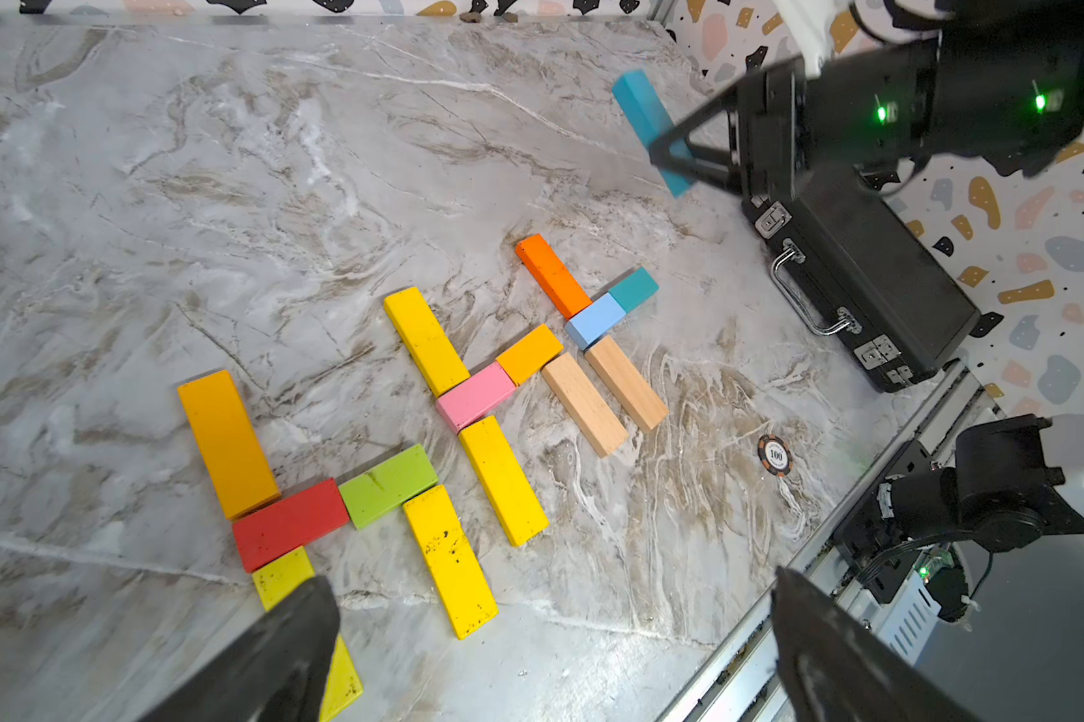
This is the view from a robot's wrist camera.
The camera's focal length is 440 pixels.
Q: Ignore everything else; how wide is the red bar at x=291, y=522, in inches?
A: 1.2 in.
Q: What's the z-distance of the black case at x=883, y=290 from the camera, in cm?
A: 52.3 cm.
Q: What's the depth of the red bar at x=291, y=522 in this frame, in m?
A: 0.275 m.
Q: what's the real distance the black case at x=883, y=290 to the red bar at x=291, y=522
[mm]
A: 633 mm.
